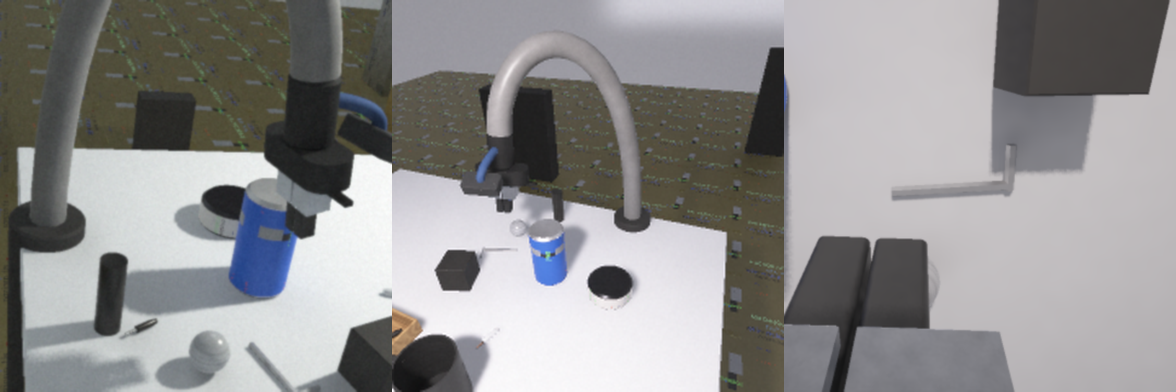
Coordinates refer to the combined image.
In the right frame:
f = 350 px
- Which has more distance from the camera: the surface at (977, 304) or the hex key at (969, 185)?
- The surface at (977, 304)
- Relative to the camera, is the cube at (1078, 46) farther off than the surface at (825, 141)? Return a boolean.
- False
- Compare the surface at (1097, 109) with the surface at (844, 91): which one is closer to the camera?
- The surface at (844, 91)
- Find the real distance, not the image one, between the hex key at (969, 185) and the cube at (1078, 46). Give it in millimetres.
- ~101 millimetres
- Which is at less depth: the surface at (952, 284) or the surface at (1136, 46)?
- The surface at (1136, 46)
